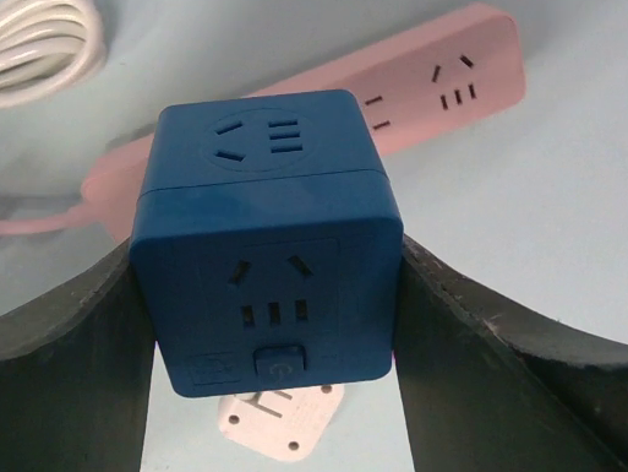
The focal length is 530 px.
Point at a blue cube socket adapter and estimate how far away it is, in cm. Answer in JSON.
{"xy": [267, 239], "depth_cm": 11.1}
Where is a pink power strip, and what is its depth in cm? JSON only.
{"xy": [444, 86], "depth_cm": 22.7}
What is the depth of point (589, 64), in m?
0.252
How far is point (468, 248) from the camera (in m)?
0.274
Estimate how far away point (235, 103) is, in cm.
15.1
